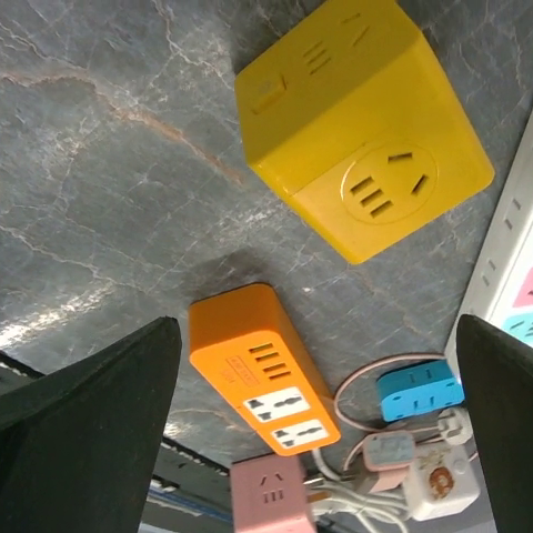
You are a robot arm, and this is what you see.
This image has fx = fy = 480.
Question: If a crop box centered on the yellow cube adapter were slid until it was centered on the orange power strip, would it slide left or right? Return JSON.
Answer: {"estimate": "left"}

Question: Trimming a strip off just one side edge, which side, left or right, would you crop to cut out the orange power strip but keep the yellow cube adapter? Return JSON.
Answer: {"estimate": "left"}

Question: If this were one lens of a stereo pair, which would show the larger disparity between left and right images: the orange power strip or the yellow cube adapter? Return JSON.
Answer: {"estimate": "the yellow cube adapter"}

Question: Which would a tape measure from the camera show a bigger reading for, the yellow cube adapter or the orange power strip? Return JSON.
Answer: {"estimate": "the orange power strip"}

